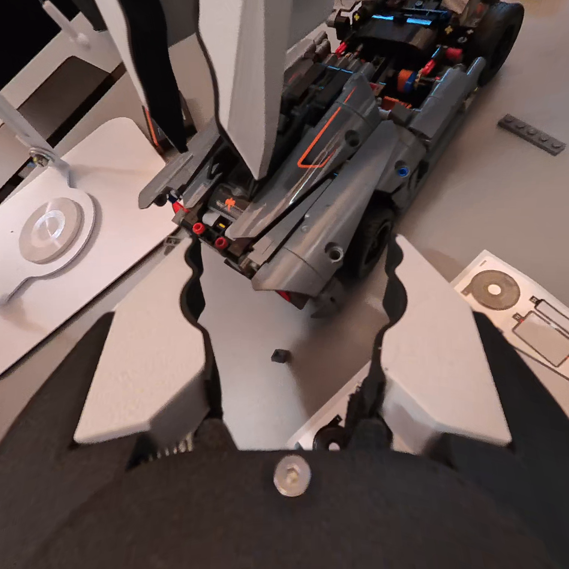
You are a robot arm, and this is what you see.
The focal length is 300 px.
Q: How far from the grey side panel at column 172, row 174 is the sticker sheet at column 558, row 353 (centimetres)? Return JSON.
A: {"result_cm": 21.7}
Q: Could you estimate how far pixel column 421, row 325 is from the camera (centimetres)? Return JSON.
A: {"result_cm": 8.2}
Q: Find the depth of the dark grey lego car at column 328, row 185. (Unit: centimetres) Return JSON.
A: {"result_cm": 13.6}
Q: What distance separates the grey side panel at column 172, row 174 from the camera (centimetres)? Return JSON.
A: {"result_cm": 15.6}
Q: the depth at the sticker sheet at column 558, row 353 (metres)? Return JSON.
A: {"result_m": 0.150}
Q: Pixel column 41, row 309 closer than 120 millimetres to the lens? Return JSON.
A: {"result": false}
